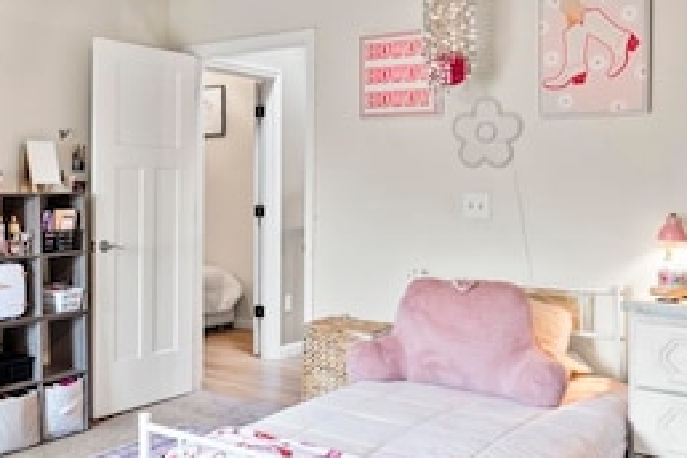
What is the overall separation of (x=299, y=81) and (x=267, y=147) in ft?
1.88

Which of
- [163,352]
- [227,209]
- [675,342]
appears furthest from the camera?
[227,209]

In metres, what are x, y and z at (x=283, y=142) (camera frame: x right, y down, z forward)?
(-0.46, -0.64, 6.17)

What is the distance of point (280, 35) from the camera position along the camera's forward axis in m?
4.52

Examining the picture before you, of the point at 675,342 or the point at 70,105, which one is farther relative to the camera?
the point at 70,105

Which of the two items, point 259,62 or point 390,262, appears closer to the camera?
point 390,262

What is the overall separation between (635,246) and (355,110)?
1.43 m

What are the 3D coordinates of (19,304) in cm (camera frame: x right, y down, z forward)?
(-152, 36, 375)

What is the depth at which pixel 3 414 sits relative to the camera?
362cm

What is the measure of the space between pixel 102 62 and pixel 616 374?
9.17 feet

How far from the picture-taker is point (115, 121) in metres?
4.30

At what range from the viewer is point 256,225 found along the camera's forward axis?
6169 millimetres

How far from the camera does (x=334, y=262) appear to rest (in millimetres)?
4425

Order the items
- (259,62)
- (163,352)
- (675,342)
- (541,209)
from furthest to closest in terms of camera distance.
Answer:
(259,62) > (163,352) > (541,209) > (675,342)

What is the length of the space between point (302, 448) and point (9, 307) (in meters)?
1.93

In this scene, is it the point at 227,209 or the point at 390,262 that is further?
the point at 227,209

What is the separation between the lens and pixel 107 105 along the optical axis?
4242mm

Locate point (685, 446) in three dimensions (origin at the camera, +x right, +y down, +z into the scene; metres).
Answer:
(1.13, 0.74, 3.19)

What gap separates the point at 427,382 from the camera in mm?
3369

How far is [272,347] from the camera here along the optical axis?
5969 mm

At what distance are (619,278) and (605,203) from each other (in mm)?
312

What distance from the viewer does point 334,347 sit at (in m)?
3.98

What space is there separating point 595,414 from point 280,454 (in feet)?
4.17
